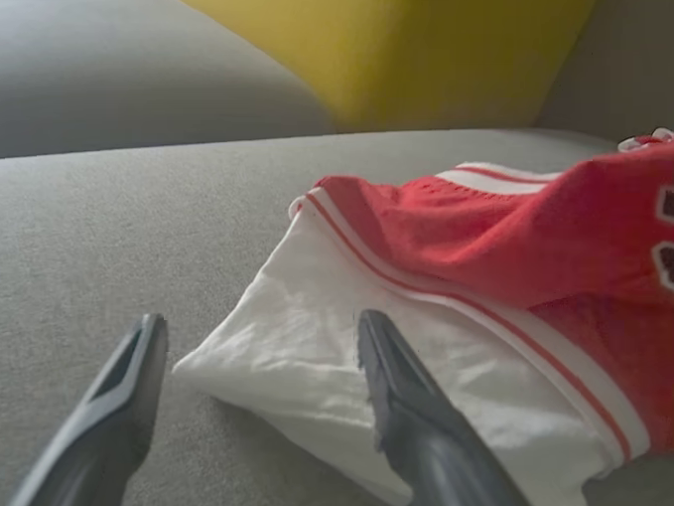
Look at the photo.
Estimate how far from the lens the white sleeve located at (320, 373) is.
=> 5.8 in
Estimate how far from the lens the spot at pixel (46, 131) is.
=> 16.5 in
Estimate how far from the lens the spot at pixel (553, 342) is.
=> 6.9 in
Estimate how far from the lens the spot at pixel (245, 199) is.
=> 10.6 in
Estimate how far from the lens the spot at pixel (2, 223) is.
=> 7.9 in
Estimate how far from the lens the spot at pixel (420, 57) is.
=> 24.3 in
